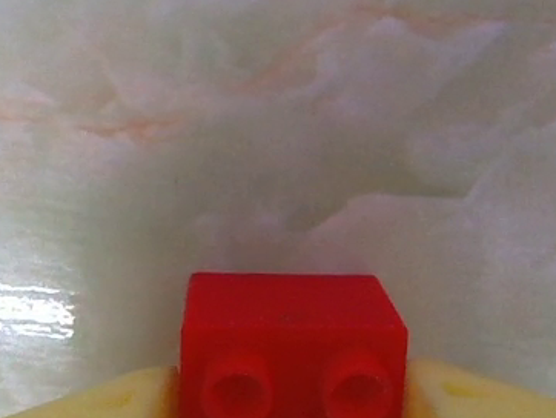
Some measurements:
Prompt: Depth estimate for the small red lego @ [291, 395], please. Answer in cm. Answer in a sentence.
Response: That's 8.7cm.

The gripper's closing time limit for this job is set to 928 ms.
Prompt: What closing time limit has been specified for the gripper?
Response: The gripper's closing time limit is 928 ms.

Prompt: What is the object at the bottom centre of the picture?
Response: It is a red toy building block with round studs.

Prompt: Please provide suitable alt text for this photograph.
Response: A red toy building block is positioned between two yellow gripper fingers above a pale, marbled surface.

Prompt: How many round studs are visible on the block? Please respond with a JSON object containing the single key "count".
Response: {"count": 2}

